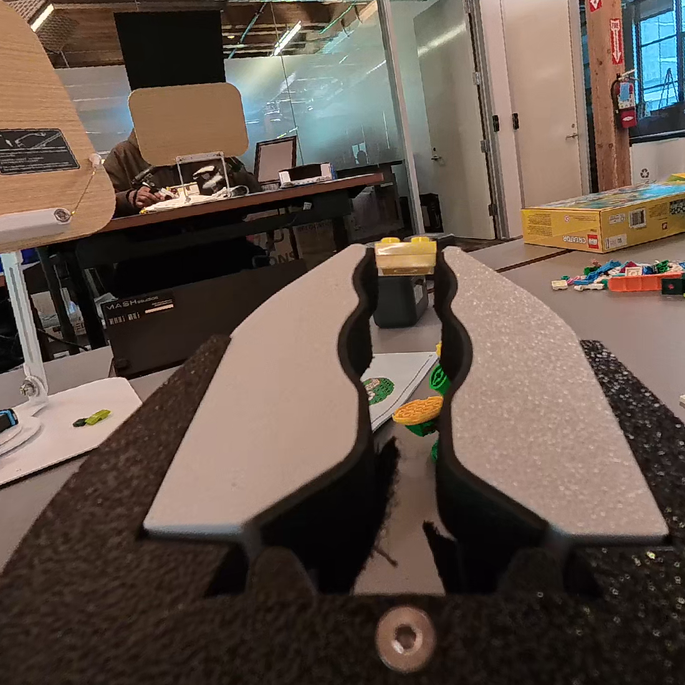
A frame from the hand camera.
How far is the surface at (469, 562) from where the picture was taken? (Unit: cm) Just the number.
21.0
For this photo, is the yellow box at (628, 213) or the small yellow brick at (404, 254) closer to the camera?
small yellow brick
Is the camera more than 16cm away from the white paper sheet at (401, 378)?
yes
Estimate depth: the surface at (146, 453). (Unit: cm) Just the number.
7.8
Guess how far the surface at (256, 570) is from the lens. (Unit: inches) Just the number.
2.5
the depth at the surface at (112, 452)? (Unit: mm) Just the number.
79
